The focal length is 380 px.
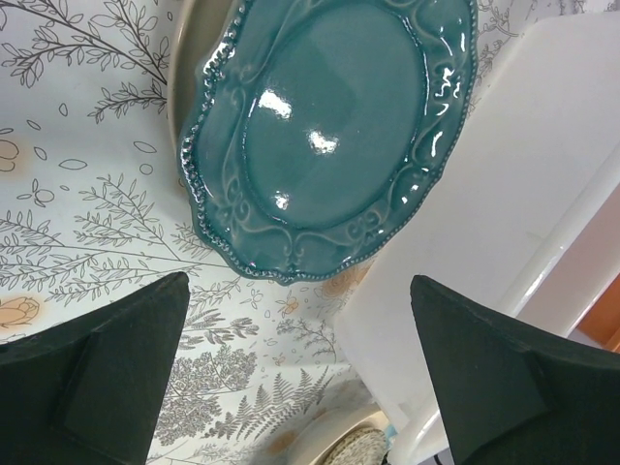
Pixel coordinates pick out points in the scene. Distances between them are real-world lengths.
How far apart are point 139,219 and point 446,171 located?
254 mm

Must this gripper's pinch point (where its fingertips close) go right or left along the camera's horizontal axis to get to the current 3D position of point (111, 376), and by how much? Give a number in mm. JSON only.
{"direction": "left", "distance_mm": 45}

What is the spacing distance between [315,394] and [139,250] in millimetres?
300

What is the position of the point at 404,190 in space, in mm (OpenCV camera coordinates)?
(75, -34, 279)

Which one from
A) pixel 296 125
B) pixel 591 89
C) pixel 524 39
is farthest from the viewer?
pixel 524 39

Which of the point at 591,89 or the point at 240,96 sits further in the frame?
the point at 591,89

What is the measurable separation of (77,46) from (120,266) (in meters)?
0.110

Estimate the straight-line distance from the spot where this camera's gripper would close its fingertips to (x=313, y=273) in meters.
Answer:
0.110

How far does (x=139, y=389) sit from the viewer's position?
0.106 meters

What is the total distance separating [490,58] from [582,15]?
0.213 ft

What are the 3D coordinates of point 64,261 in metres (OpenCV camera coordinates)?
(-0.119, 0.012, 0.188)

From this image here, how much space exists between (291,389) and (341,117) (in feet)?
0.945

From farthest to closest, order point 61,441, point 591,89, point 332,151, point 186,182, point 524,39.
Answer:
1. point 524,39
2. point 591,89
3. point 332,151
4. point 186,182
5. point 61,441

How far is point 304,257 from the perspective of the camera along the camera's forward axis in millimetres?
251

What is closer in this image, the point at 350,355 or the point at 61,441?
the point at 61,441

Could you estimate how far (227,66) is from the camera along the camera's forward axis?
15.3 centimetres

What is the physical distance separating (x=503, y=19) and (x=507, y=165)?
0.112m

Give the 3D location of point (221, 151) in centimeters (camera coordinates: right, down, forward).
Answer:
(-3.8, -3.9, 17.7)

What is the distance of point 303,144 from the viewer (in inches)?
8.46

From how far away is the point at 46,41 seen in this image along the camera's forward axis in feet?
0.464

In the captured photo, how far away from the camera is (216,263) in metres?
0.247

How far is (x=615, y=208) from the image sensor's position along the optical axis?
0.452 metres

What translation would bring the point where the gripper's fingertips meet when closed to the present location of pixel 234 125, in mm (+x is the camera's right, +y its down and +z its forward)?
(-30, -70, 28)

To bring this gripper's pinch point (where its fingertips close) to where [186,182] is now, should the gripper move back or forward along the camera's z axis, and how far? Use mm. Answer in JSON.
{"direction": "forward", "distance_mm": 21}

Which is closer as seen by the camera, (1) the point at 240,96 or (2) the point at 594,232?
(1) the point at 240,96

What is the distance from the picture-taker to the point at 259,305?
0.293 metres

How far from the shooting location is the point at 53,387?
70mm
